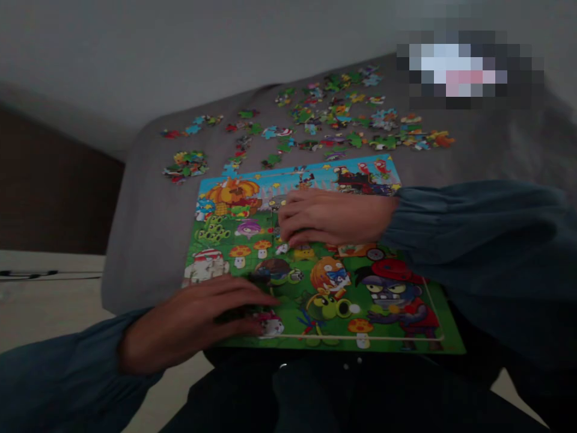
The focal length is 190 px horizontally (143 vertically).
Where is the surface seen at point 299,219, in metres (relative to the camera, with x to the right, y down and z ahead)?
(0.011, 0.004, 0.180)

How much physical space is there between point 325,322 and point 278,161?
0.293 metres

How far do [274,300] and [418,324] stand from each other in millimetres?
143

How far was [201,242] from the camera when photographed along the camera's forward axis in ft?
0.911

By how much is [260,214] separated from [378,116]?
27.3 centimetres

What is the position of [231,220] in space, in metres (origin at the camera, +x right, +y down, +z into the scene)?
(-0.083, 0.008, 0.283)

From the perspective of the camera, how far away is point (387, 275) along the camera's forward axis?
0.205 m

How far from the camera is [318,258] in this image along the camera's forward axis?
0.753 ft

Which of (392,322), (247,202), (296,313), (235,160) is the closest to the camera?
(392,322)

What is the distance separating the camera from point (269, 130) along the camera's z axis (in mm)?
343

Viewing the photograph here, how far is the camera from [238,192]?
0.305 meters

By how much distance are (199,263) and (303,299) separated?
150 millimetres

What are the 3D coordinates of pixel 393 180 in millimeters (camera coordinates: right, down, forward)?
(140, -64, 251)

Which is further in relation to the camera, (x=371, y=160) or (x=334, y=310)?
(x=371, y=160)

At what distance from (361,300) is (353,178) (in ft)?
0.662

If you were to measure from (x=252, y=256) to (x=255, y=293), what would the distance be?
68 mm

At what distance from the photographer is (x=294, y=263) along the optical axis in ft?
0.772

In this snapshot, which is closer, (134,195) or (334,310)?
(334,310)

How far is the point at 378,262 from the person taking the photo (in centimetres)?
21.3

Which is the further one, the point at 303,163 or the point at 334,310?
the point at 303,163

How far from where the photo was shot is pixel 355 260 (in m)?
0.220

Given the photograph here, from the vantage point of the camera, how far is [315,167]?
11.44 inches

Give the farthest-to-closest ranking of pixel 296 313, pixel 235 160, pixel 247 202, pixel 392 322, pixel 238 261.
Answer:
pixel 235 160
pixel 247 202
pixel 238 261
pixel 296 313
pixel 392 322
